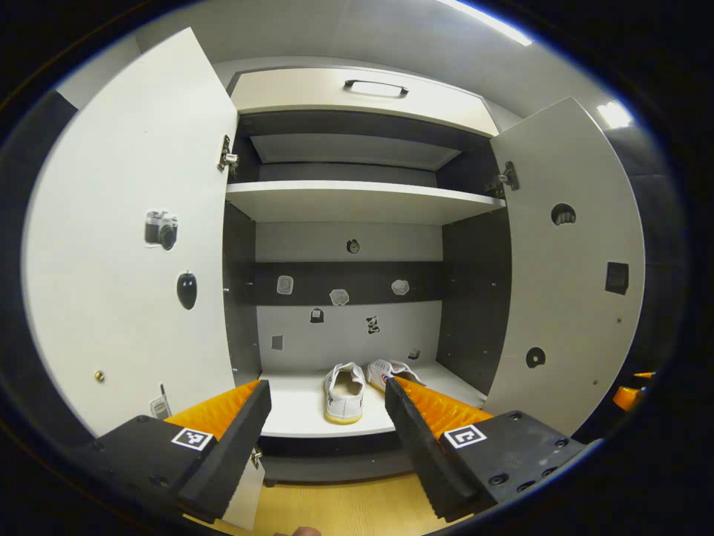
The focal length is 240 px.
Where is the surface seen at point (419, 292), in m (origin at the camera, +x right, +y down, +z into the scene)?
(0.163, 0.070, 0.601)

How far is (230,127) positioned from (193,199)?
0.156 m

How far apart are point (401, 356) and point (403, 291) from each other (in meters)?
0.203

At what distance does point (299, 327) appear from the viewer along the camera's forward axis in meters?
0.546

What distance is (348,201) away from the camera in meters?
0.388

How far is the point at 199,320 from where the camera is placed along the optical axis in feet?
0.661

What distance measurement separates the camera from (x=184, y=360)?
0.158m

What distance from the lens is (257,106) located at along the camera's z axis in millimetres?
267

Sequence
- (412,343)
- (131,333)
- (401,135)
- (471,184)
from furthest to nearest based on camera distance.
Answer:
(412,343), (471,184), (401,135), (131,333)

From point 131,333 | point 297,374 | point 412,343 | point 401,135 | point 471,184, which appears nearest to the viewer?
point 131,333

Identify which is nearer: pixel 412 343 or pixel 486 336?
pixel 486 336

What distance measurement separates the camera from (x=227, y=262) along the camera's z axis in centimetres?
33.2

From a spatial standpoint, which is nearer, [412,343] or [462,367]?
[462,367]

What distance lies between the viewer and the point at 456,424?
0.079m

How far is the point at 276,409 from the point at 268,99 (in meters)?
0.626

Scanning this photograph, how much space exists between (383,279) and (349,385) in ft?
0.959

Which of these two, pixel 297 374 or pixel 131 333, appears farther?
pixel 297 374

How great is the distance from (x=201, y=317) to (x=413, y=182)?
595 mm

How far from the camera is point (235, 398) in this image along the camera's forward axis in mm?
101

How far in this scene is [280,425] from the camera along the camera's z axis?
0.308 metres

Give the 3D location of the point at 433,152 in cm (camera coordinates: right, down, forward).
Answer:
(18.5, -29.7, 46.6)

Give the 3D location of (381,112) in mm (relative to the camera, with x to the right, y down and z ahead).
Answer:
(51, -292, 316)
